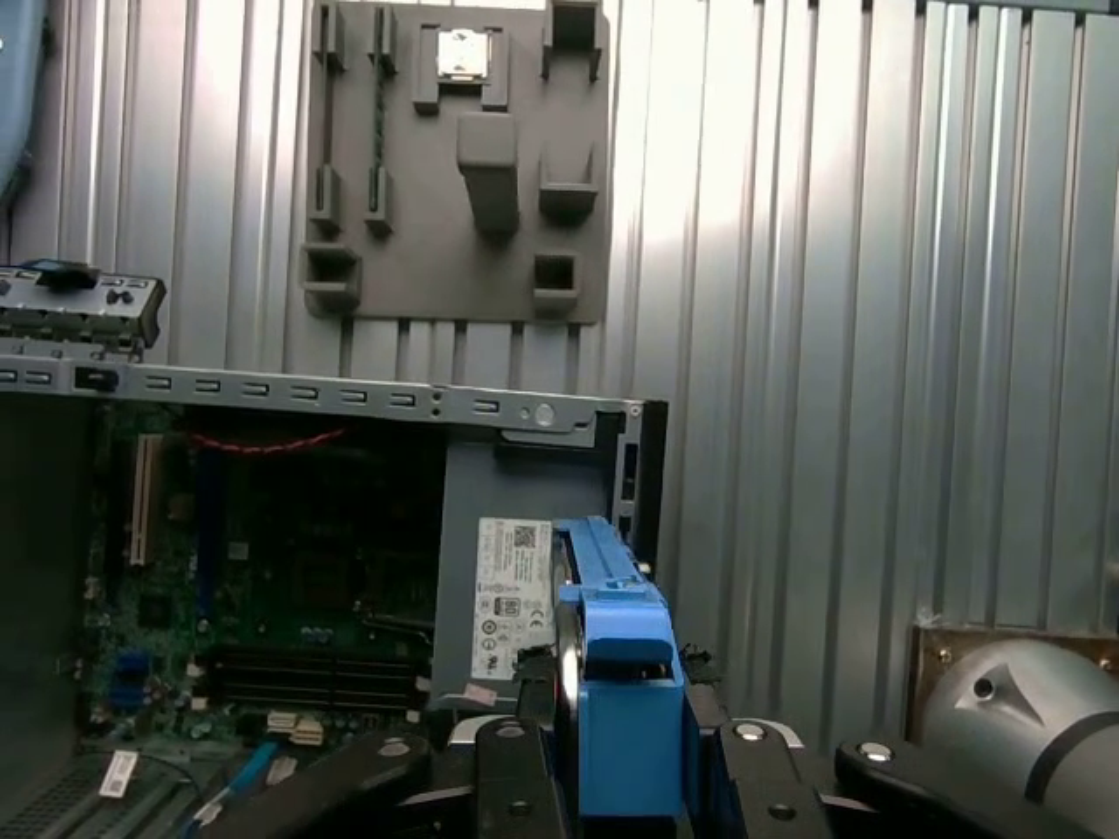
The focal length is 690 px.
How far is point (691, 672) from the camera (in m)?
0.142
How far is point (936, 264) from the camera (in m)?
0.499
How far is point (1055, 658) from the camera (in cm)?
46.1
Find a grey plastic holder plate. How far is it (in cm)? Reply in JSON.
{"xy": [429, 270], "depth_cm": 47.8}
